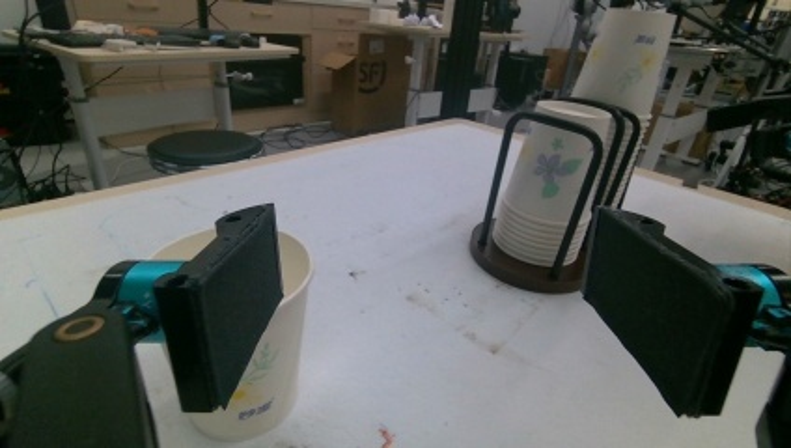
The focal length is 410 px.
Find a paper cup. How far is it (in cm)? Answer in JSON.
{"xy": [622, 70], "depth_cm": 33.0}
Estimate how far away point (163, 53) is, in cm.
130.1
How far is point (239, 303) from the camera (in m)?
0.079
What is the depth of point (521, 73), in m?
3.676
